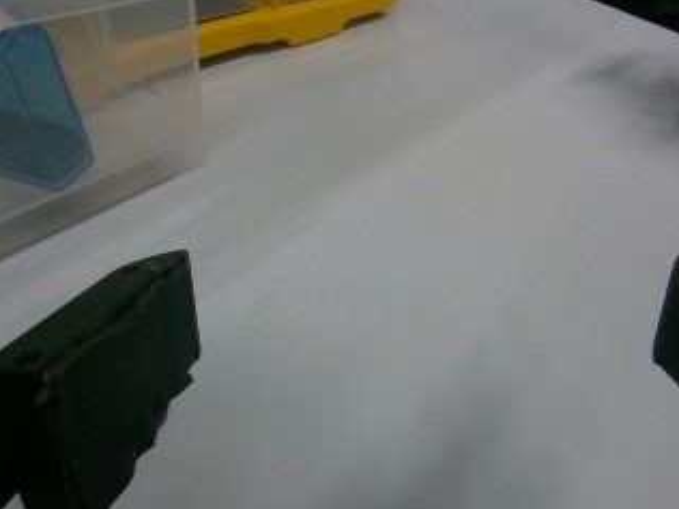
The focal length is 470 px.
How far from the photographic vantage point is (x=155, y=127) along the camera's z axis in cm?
19.3

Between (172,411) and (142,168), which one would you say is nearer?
(172,411)

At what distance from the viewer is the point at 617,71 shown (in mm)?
388

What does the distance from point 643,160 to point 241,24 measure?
27.6cm

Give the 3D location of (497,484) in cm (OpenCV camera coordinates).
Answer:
(5.2, 7.6, 14.9)

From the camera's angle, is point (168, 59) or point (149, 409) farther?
point (168, 59)

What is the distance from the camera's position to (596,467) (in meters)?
0.156

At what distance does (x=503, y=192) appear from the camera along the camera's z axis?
0.253 metres

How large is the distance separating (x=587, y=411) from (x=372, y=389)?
0.084 m

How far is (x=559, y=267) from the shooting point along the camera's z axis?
21.9 centimetres

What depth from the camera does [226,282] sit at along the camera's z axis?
19.0cm

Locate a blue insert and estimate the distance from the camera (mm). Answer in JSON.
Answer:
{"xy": [3, 108], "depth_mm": 148}

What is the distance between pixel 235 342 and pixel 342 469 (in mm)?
58

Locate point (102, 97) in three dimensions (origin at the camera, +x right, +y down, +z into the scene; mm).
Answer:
(-82, -54, 169)

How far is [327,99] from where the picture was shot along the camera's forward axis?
293 mm

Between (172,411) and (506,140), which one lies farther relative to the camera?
(506,140)

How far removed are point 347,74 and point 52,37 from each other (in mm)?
203

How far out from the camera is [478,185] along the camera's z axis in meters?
0.254
